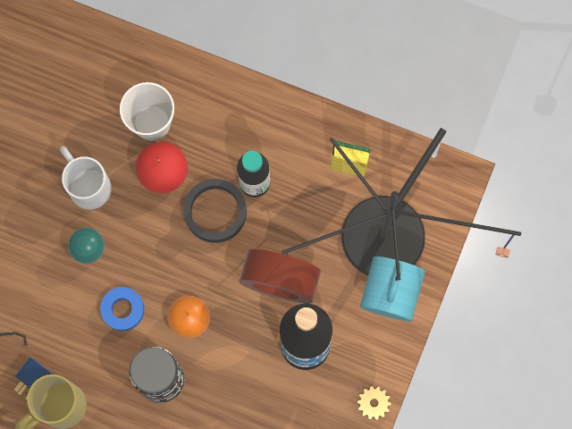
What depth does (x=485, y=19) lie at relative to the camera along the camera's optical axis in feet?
11.165

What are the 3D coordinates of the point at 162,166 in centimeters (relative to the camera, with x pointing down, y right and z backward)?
(-7.4, -19.1, -233.4)

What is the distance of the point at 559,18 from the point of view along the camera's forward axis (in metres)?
3.402

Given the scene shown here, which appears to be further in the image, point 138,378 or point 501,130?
point 501,130

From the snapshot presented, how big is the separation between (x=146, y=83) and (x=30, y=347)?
44.8cm

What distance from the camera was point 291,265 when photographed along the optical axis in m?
2.209

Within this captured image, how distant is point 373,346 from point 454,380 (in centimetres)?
92.7

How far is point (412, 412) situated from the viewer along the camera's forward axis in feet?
10.569

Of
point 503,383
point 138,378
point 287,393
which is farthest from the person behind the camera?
point 503,383

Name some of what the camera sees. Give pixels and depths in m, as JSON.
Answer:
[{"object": "mug", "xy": [54, 403], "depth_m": 2.330}]

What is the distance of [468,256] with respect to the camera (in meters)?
3.290

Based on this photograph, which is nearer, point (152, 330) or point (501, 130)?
point (152, 330)

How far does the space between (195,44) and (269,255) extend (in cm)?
127.5

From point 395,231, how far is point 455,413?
46.56 inches

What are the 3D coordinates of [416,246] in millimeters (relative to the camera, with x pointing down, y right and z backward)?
(50, 203, -2366)

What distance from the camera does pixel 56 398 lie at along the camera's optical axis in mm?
2332

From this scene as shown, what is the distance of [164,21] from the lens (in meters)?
3.409

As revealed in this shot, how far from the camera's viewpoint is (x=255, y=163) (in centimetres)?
226.4
